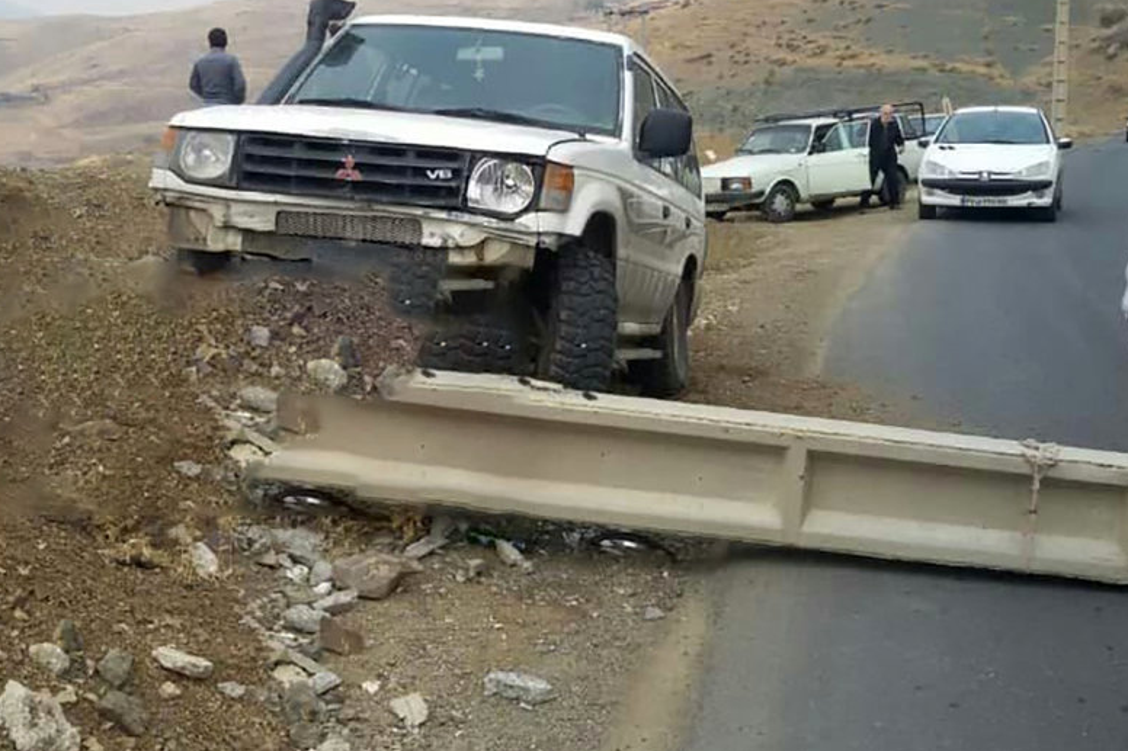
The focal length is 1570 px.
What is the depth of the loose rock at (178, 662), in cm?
429.7
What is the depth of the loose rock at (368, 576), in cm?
538.7
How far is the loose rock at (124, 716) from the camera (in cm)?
395.1
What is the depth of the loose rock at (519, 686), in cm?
470.3
